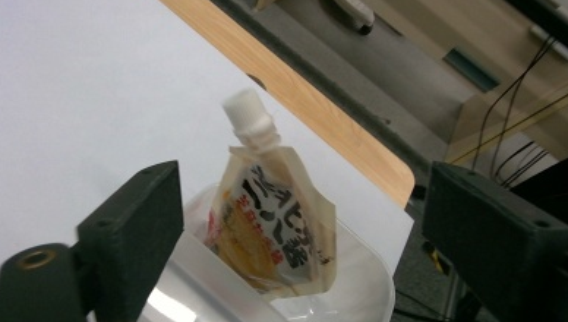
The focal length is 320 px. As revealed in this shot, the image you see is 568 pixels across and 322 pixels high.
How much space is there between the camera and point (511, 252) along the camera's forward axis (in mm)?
68

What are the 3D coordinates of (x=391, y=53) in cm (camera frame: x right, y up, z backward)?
(60.7, 60.9, -180.3)

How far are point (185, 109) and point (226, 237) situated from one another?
17.1 centimetres

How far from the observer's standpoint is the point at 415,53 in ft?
6.267

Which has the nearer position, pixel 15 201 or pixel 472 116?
pixel 15 201

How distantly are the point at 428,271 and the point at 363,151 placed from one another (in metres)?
0.934

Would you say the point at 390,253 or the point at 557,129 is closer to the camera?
the point at 390,253

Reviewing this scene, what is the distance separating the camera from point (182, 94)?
330 mm

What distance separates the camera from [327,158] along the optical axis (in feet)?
1.203

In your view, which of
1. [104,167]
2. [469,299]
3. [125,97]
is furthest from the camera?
[469,299]

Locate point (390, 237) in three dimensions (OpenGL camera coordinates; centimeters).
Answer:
(11.4, -8.3, -34.5)

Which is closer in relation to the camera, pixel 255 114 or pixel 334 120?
pixel 255 114

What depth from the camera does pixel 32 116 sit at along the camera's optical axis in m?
0.258

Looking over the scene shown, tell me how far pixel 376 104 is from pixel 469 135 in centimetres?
43.5

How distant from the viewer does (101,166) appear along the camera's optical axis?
0.855 ft

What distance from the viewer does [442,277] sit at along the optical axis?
116.4 cm

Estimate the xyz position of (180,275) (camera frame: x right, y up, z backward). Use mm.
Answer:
(-80, -89, -244)

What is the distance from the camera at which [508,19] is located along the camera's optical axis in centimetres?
105.8

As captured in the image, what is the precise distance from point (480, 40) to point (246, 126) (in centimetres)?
129.5

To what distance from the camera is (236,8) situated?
1.473 meters

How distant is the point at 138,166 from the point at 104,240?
9.16 inches

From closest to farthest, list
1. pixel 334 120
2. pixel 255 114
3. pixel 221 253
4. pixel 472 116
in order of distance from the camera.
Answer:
pixel 255 114
pixel 221 253
pixel 334 120
pixel 472 116

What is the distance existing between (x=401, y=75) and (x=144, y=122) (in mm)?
1678
